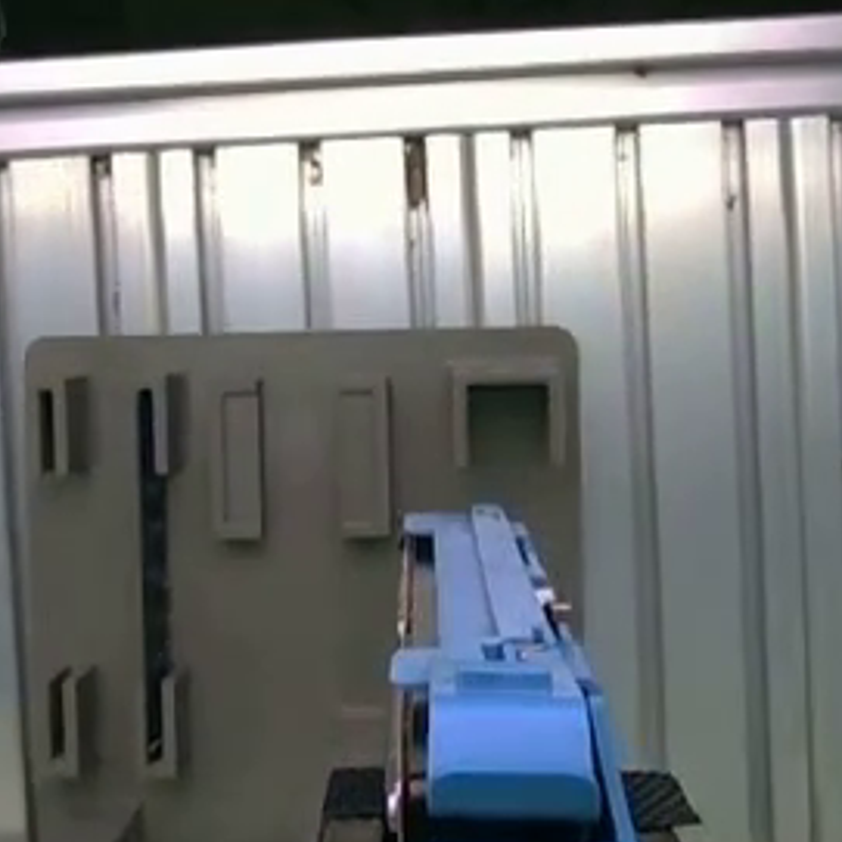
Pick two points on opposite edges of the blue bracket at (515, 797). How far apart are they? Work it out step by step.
True span ≈ 2.1 cm
Endpoints: (429, 805), (618, 788)
Span in the image = √((618 - 429)² + (805 - 788)²) = 190 px
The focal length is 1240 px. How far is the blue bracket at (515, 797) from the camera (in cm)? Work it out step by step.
Depth = focal length · true span / span in the image = 1240 · 2.1 / 190 = 13.7 cm
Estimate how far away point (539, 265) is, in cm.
46.7
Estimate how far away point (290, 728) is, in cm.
46.4
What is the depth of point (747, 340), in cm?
46.6
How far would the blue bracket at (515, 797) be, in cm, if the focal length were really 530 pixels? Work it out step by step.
Depth = focal length · true span / span in the image = 530 · 2.1 / 190 = 5.9 cm
